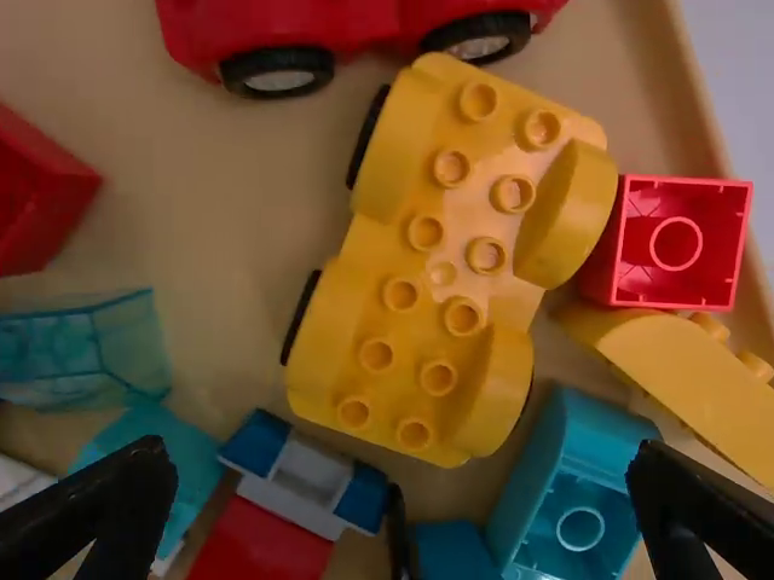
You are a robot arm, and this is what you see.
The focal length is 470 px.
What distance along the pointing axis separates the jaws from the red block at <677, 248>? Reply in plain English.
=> The red block at <677, 248>: 42 mm.
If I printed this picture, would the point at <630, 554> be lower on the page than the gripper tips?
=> Yes.
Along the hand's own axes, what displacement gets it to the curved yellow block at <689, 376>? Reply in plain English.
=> Head 68 mm right, 7 mm up and 21 mm forward.
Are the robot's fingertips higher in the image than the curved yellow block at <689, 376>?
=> No.
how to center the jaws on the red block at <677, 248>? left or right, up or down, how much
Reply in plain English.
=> Correction is 71 mm right and 31 mm up.
